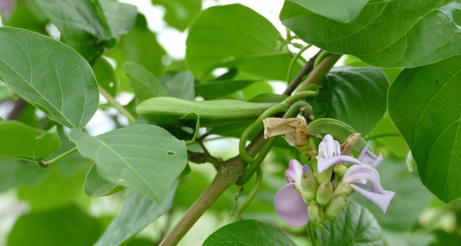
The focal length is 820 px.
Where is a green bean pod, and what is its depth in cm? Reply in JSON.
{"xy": [202, 109], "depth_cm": 57.2}
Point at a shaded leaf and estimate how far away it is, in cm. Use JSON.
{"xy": [136, 157], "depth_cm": 44.9}
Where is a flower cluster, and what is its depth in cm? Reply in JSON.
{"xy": [329, 185], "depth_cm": 48.4}
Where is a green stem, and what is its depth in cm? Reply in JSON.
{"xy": [249, 196], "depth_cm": 58.4}
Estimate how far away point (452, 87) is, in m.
0.550
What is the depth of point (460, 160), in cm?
55.7
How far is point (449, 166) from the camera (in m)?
0.559
